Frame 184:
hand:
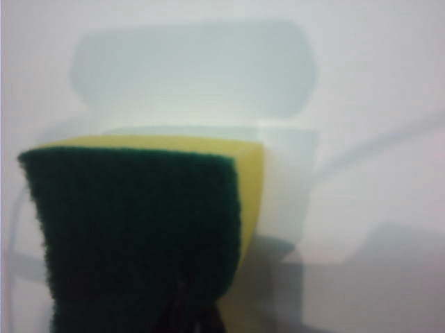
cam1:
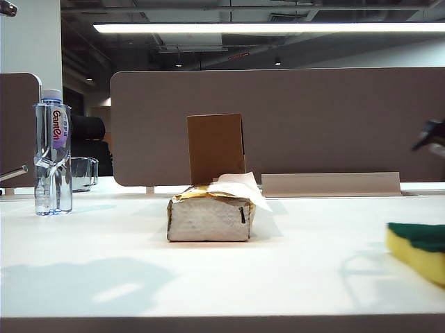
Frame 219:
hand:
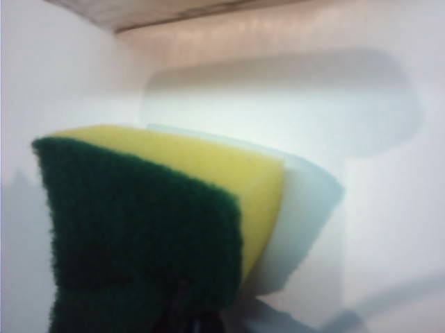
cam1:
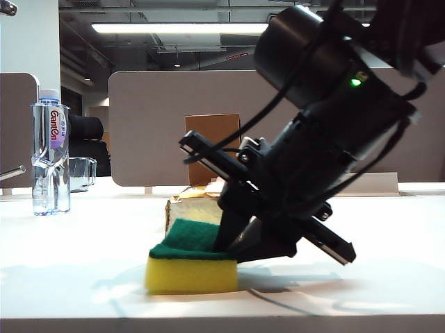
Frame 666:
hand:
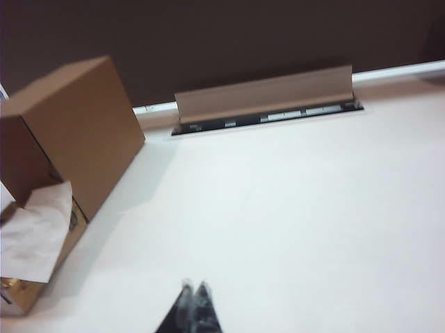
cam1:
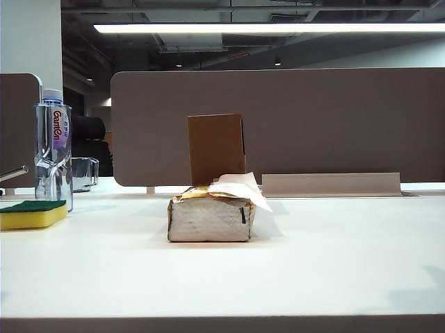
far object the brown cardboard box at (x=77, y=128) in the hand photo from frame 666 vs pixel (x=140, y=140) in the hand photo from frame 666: pixel (x=140, y=140) in the hand photo from frame 666
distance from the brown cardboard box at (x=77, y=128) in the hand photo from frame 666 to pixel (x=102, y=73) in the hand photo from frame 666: 5.0 inches
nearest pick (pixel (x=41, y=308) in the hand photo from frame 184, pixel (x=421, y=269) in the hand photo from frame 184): pixel (x=421, y=269) in the hand photo from frame 184
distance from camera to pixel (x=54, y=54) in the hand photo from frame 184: 5.1 inches
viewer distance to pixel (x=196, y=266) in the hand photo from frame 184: 3.4 inches
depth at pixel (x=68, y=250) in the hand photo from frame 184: 3.8 inches
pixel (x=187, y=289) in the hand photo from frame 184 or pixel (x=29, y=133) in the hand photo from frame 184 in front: pixel (x=187, y=289) in the hand photo from frame 184
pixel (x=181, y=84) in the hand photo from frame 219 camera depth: 4.2 inches
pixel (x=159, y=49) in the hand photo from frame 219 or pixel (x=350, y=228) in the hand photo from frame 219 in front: pixel (x=350, y=228) in the hand photo from frame 219
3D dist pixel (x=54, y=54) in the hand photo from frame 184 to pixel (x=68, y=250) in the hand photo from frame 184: 3.3 inches
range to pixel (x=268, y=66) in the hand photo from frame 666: 26.6 inches
